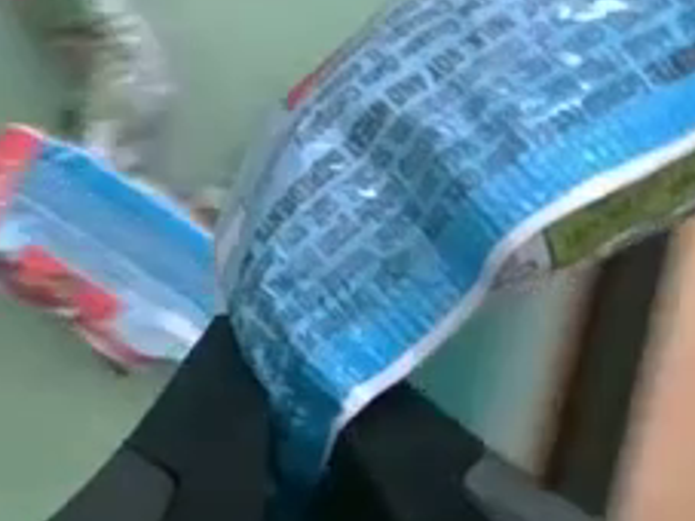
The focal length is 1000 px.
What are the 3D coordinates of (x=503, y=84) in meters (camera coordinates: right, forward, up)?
(0.012, 0.080, 0.014)

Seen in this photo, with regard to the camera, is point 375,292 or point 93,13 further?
point 93,13

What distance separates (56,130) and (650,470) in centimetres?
22.7

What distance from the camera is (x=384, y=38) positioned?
85 millimetres

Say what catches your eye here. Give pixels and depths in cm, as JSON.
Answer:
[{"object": "red-and-blue bar", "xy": [528, 117], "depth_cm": 7.9}]

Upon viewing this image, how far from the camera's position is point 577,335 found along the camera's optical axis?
1.138ft

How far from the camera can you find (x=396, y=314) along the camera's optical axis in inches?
3.13

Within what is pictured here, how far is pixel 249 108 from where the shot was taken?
1.025 ft

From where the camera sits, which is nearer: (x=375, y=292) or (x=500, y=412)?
(x=375, y=292)

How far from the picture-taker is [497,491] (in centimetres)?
7.1

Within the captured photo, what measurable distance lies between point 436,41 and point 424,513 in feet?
0.126

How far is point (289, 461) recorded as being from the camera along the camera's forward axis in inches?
3.30

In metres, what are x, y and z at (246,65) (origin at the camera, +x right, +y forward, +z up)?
(-0.033, 0.312, 0.062)

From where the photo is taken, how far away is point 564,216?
0.078 meters

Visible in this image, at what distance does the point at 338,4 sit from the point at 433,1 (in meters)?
0.248

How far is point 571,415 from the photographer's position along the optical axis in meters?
0.343

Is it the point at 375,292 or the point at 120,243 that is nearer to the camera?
the point at 375,292

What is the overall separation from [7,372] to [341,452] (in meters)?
0.225
